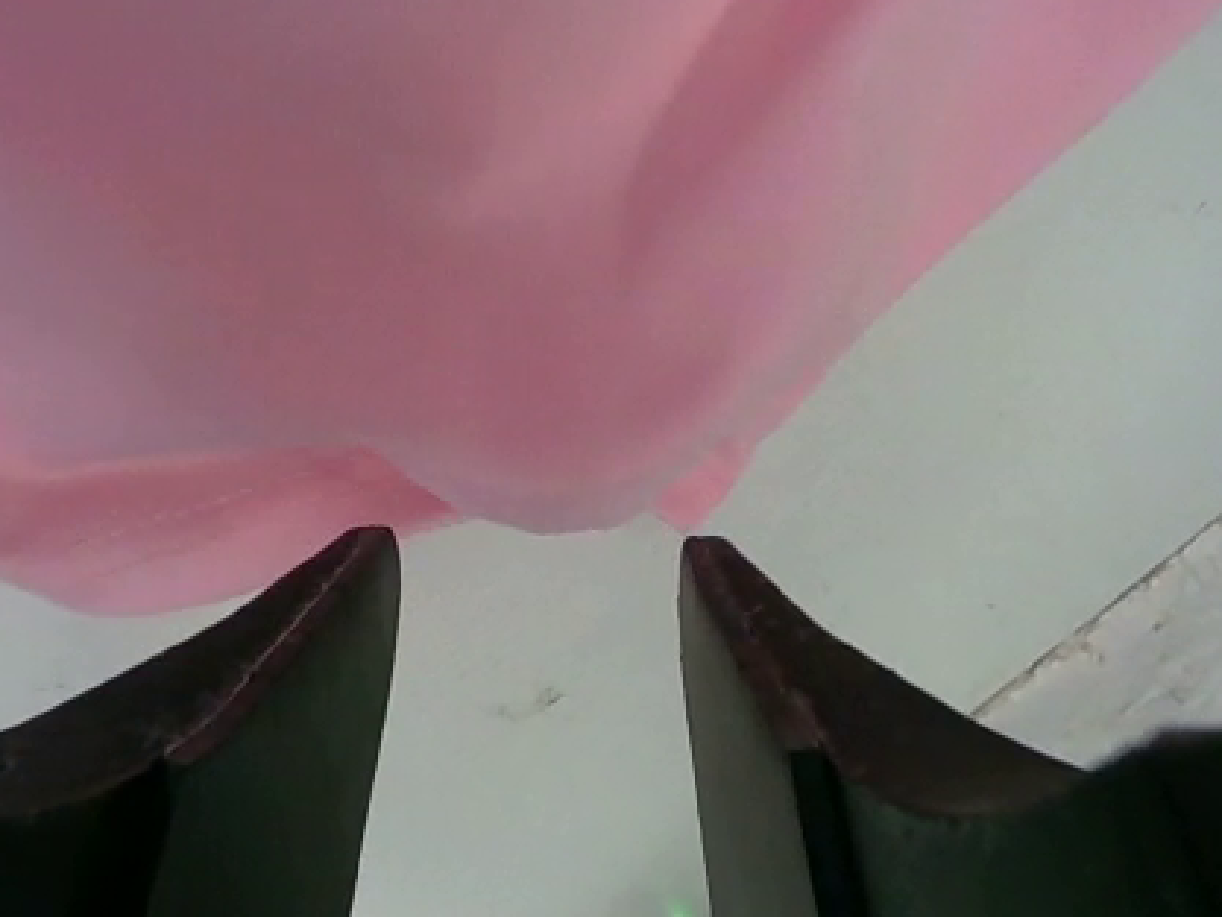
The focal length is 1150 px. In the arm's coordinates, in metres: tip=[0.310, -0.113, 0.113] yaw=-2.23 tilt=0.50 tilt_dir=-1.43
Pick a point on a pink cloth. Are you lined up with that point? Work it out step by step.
Pink cloth: at (230, 130)
Going straight down, the gripper lands at: (398, 313)
Error right in the image ≈ -0.025 m
Error up in the image ≈ 0.036 m
Image right, in the arm's axes = (cos(yaw), sin(yaw)) = (cos(-2.23), sin(-2.23)) = (-0.612, -0.790)
Image up, in the arm's axes = (-sin(yaw), cos(yaw)) = (0.790, -0.612)
Move = error right × image right + error up × image up = -0.025 × (-0.612, -0.790) + 0.036 × (0.790, -0.612) = (0.044, -0.002) m
Target = tip + move = (0.310, -0.113) + (0.044, -0.002) = (0.354, -0.115) m
Length of the move = √(0.044² + (-0.002)²) = 0.044 m
Lined up (within 0.02 m)? 0.044 ≥ 0.02, so no
